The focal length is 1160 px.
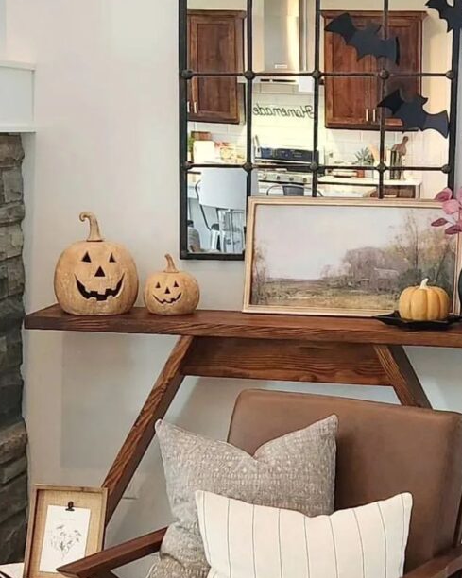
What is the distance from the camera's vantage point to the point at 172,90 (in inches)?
133

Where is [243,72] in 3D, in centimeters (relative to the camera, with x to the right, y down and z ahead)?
(4, -62, 331)

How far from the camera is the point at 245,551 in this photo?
2356 millimetres

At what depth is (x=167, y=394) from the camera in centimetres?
327

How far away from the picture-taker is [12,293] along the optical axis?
348 centimetres

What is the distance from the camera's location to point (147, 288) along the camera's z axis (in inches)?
129

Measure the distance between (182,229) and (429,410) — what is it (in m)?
1.10

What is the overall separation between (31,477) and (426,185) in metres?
1.51

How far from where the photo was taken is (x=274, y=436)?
2.69 m

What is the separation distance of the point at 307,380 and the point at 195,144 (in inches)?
30.0

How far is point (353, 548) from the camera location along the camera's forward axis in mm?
2352

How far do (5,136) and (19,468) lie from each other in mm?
1011

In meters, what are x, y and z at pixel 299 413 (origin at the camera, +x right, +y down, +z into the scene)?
(0.16, 0.29, 2.70)

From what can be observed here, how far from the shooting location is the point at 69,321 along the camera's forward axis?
3.20 metres

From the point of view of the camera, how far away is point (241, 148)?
335 cm

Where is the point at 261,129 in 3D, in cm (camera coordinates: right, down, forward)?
(9, -46, 334)

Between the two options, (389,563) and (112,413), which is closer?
(389,563)

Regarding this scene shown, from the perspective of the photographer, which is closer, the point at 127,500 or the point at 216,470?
the point at 216,470

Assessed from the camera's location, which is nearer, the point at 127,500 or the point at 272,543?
the point at 272,543

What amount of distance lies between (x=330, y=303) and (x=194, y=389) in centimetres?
52

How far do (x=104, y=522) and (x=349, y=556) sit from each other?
659 mm
